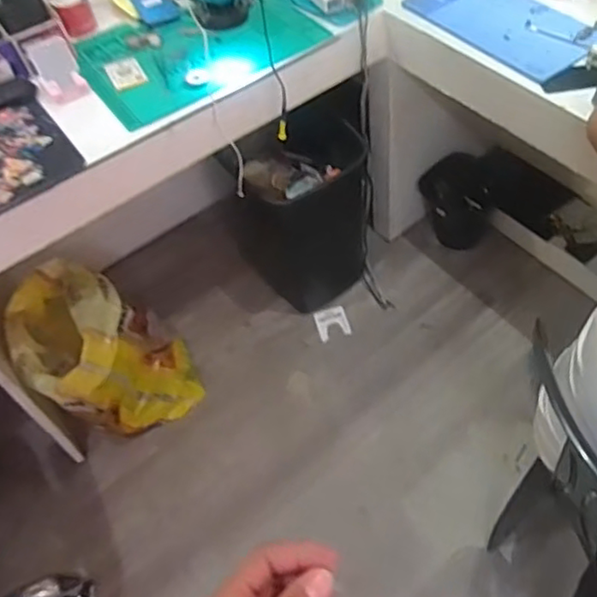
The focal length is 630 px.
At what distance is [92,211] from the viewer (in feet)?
3.740

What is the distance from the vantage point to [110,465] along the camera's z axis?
1.659 m

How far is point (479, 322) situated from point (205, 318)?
74.6cm

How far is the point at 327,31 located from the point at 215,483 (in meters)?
1.043

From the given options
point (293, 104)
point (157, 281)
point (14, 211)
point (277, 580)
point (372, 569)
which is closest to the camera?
point (277, 580)

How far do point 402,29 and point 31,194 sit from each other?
78.2cm

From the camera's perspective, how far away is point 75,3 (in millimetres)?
1265

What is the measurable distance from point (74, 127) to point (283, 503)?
0.933m

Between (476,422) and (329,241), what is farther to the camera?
(329,241)

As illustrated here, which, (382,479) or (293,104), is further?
(382,479)

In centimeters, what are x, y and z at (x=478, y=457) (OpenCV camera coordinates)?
(43.1, 36.3, 155.2)

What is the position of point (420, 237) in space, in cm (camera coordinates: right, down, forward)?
(37.8, -19.2, 189.9)

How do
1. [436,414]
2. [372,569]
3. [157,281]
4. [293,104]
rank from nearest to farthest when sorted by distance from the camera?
[293,104] → [372,569] → [436,414] → [157,281]

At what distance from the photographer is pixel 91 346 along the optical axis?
1.284m

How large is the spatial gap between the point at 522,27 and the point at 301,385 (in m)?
1.023

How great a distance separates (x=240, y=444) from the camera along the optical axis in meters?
1.606

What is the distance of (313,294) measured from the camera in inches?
71.14

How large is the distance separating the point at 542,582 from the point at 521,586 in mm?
52

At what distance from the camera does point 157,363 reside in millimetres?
1663

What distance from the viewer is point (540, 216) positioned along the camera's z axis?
1830mm

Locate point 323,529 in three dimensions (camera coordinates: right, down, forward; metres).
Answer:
(0.063, 0.485, 1.493)

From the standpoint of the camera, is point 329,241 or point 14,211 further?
point 329,241

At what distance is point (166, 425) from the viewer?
167.0 centimetres
